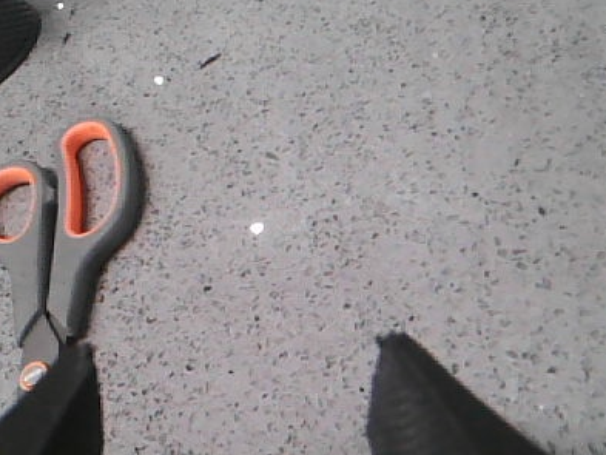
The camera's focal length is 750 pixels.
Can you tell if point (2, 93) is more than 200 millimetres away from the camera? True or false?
true

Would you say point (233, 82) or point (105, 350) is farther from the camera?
point (233, 82)

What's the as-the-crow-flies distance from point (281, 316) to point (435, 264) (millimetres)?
52

